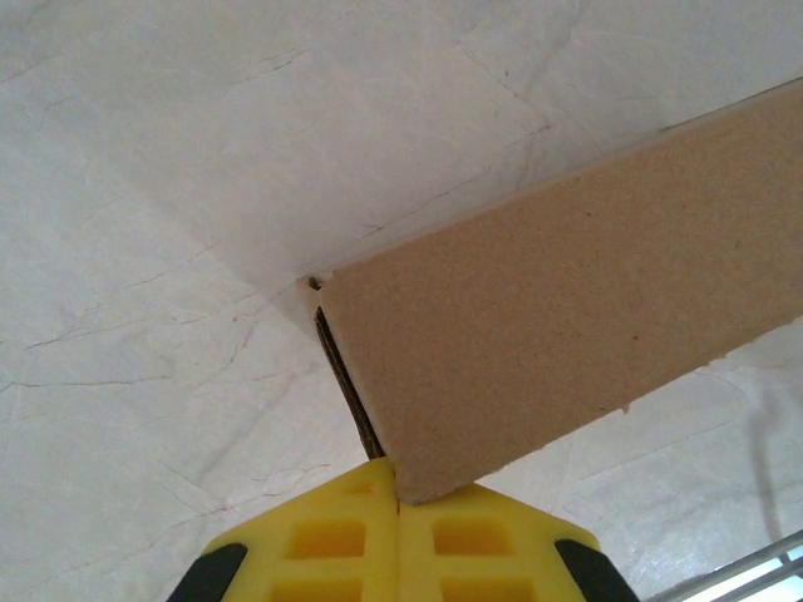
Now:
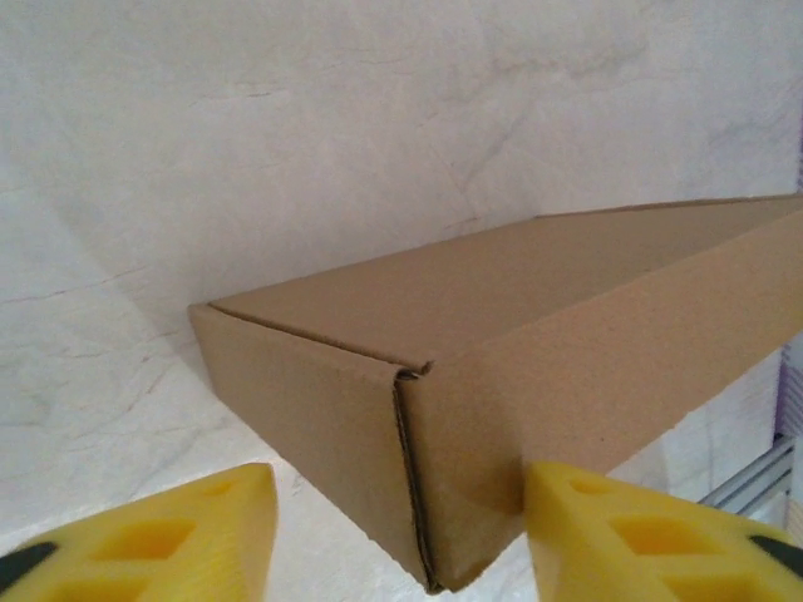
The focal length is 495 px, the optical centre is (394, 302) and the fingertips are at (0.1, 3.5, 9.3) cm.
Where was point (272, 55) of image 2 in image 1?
[285, 24]
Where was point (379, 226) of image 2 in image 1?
[432, 160]
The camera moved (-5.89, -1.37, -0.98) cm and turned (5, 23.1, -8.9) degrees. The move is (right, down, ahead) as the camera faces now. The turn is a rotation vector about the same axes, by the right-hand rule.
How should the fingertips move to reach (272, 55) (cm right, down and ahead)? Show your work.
Match in image 1: (285, 24)
Lens distortion: small
Corrected for the turn = (285, 24) rotated by (-5, -23.1, 8.9) degrees = (106, 6)
Parallax in x = 106 - 272 = -166 px
Pixels from centre = 106 - 394 = -288 px
Depth = (focal length * move right - pixels from centre * move ahead) / parallax = (495 * (-5.89) - (-288) * (-0.98)) / (-166) = (-2915.55 - 282.24) / (-166) = -3197.79 / (-166) = 19.3 cm
Right of the camera = (x - centre x) * depth / focal length = (272 - 394) * 19.3 / 495 = -4.8 cm
Down from the camera = (y - centre y) * depth / focal length = (55 - 302) * 19.3 / 495 = -9.6 cm
Offset = (right, down, depth) - fingertips = (-4.8, -9.6, 19.3) - (0.1, 3.5, 9.3) = (-4.9, -13.1, 10.0) cm
Between the fingers? no
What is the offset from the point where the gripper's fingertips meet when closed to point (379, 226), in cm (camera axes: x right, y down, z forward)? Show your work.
Match in image 1: (432, 160)
Lens distortion: small
Corrected for the turn = (432, 160) rotated by (-5, -23.1, 8.9) degrees = (248, 193)
Parallax in x = 248 - 379 = -131 px
Pixels from centre = 248 - 394 = -146 px
Depth = (focal length * move right - pixels from centre * move ahead) / parallax = (495 * (-5.89) - (-146) * (-0.98)) / (-131) = (-2915.55 - 143.08) / (-131) = -3058.63 / (-131) = 23.3 cm
Right of the camera = (x - centre x) * depth / focal length = (379 - 394) * 23.3 / 495 = -0.7 cm
Down from the camera = (y - centre y) * depth / focal length = (226 - 302) * 23.3 / 495 = -3.6 cm
Offset = (right, down, depth) - fingertips = (-0.7, -3.6, 23.3) - (0.1, 3.5, 9.3) = (-0.8, -7.1, 14.0) cm
Between the fingers? no
